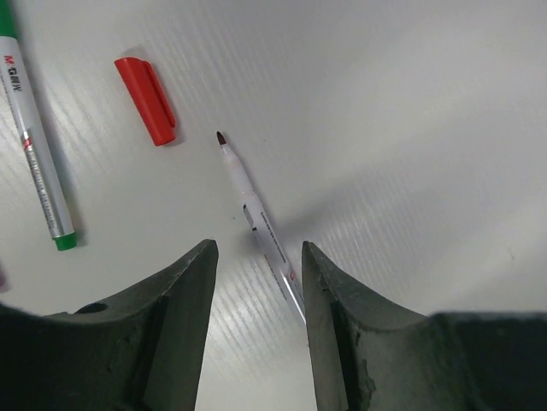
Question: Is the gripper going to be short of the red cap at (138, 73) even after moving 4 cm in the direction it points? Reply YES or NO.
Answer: YES.

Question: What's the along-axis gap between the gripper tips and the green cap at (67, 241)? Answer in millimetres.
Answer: 11 mm.

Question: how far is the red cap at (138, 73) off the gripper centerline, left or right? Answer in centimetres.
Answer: 6.4 cm to the left.

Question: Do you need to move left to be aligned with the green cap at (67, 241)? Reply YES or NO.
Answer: YES.

